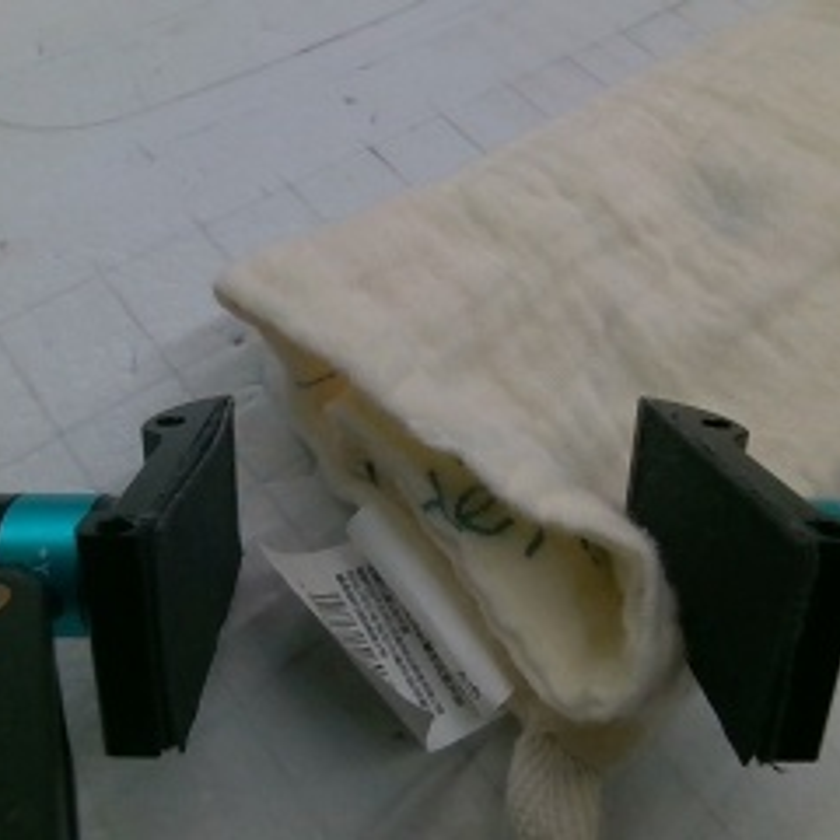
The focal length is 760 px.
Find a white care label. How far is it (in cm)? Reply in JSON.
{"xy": [414, 645], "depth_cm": 8.3}
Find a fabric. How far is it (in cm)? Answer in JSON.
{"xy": [764, 246], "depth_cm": 14.3}
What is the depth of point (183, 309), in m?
0.13
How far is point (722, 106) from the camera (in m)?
0.16
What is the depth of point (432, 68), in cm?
16.6
